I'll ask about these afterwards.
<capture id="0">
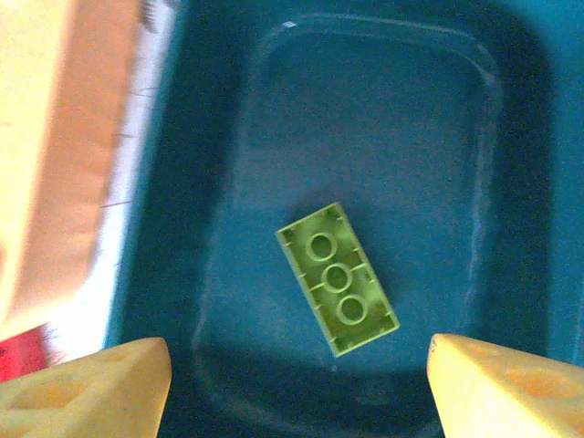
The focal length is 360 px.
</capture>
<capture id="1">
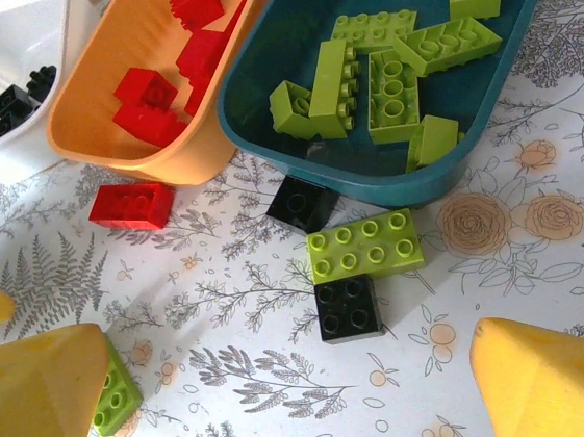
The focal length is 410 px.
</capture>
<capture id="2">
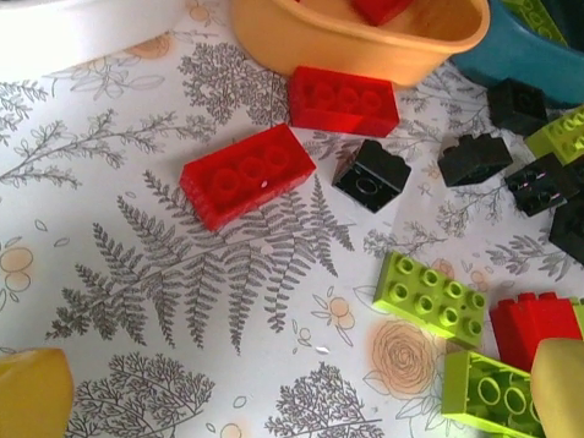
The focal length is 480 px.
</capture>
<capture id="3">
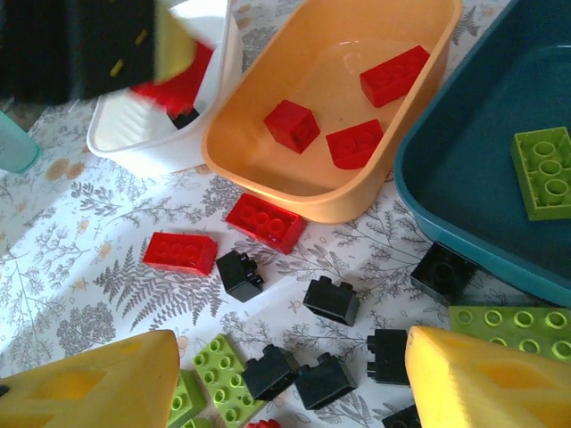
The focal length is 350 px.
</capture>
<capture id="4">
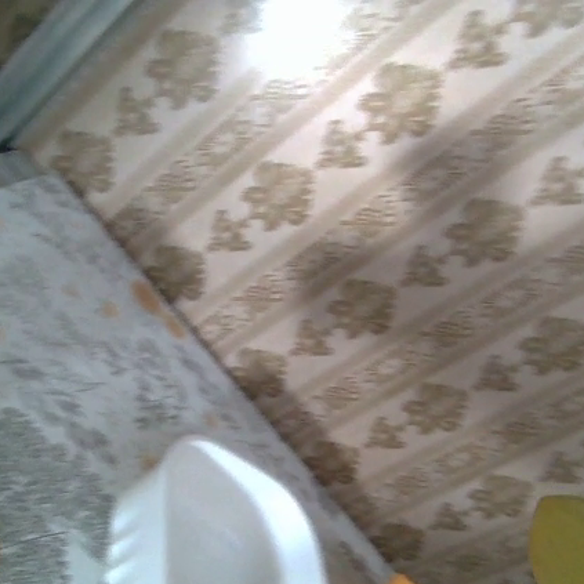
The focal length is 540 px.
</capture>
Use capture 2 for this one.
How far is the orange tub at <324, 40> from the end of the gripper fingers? I estimate 0.206 m.
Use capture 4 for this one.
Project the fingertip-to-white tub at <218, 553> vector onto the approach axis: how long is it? Something like 0.223 m.
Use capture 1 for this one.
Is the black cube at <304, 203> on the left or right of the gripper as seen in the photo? Right, no doubt.
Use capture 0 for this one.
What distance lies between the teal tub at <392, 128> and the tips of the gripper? 0.138 m from the fingertips.
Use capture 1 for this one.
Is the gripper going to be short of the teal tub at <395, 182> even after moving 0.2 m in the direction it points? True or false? false
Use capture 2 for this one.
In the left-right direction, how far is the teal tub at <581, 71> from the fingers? For the teal tub at <581, 71>: 0.200 m to the right.
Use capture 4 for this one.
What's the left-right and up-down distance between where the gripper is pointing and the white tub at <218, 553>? The offset is 0.027 m to the left and 0.257 m down.
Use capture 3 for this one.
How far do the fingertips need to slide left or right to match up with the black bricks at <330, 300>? Roughly 0.029 m to the right.
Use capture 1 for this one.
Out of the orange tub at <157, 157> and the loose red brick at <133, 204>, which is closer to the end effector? The answer is the orange tub.
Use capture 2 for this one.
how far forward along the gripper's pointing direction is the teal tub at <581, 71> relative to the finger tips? Around 0.265 m to go.
